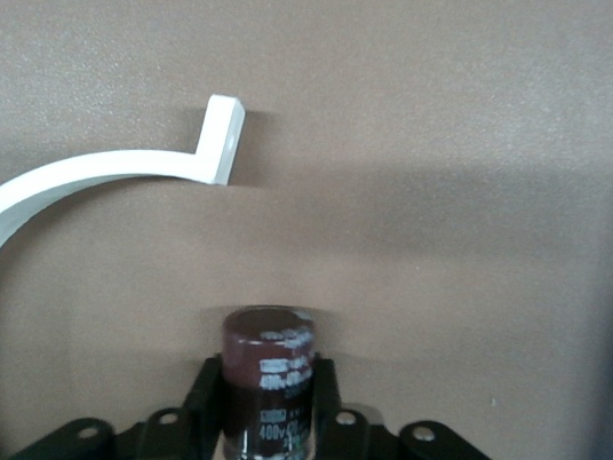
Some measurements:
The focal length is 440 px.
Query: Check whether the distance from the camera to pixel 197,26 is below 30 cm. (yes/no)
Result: yes
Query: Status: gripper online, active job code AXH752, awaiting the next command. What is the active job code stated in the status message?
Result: The active job code is AXH752.
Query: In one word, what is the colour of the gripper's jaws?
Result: Black
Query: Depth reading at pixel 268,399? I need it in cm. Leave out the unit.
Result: 13.4
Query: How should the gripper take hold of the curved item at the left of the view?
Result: Gently, by its narrow curved arm
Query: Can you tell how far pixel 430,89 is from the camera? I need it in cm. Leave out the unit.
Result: 14.7
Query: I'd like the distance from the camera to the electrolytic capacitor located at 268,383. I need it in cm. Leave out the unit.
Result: 13.3
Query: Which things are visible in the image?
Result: A printed cylinder, a curved white piece and black gripper jaws
